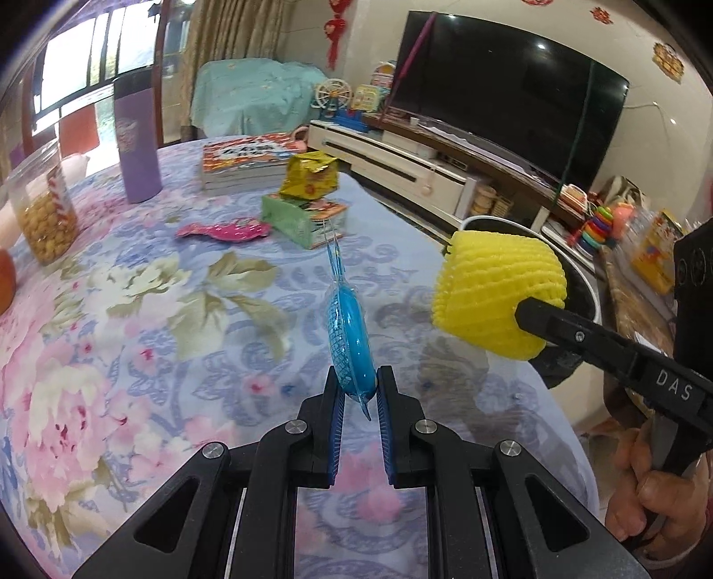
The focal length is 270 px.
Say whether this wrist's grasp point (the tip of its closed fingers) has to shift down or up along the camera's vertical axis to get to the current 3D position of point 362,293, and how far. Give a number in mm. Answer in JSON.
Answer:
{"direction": "up", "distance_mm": 46}

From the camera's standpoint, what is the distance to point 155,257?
0.229m

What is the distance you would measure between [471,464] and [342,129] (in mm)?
1648

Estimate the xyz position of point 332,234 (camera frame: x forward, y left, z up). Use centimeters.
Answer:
(27.6, 2.8, 7.4)

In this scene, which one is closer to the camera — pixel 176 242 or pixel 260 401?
pixel 260 401

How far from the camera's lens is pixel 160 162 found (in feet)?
1.335

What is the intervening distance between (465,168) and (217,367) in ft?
4.196

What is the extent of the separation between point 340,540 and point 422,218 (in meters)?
1.325

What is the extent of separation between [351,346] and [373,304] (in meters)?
0.135

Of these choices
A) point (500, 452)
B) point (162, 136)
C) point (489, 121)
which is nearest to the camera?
point (500, 452)

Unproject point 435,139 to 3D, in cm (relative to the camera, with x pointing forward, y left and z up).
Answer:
(106.2, -33.7, 74.7)

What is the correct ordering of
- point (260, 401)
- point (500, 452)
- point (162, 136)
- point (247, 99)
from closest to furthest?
1. point (500, 452)
2. point (260, 401)
3. point (247, 99)
4. point (162, 136)

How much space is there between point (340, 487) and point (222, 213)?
308 millimetres

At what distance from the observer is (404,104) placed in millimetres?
1158

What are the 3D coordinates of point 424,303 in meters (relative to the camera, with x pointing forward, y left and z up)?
(0.243, -0.057, 0.003)

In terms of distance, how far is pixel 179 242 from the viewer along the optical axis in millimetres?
251

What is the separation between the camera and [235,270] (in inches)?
9.19

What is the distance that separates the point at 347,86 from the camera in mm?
1331

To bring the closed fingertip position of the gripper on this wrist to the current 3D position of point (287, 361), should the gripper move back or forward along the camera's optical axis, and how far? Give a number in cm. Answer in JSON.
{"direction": "forward", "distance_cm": 5.5}

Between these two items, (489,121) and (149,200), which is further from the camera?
(489,121)

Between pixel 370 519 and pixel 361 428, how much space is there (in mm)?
58

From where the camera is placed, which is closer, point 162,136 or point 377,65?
point 377,65

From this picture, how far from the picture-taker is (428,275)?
270mm

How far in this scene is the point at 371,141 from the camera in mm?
1242

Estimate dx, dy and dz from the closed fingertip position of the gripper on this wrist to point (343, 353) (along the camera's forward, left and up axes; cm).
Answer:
(-3.0, 0.5, 1.8)

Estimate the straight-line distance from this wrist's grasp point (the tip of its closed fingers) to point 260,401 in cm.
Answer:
7.4

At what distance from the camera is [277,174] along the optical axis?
1.147 ft
